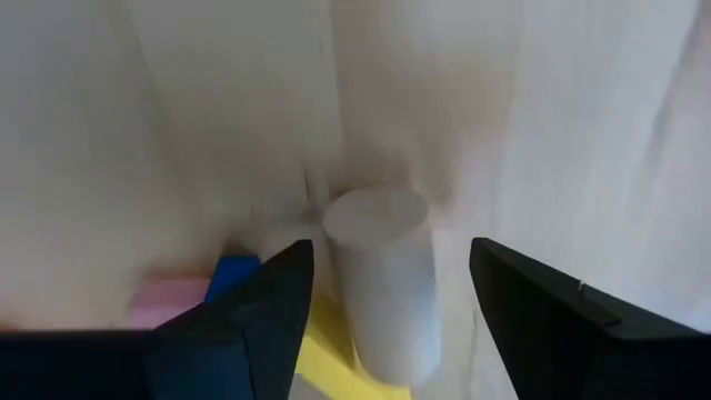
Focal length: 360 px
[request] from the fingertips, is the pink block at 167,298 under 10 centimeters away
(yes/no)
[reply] Yes.
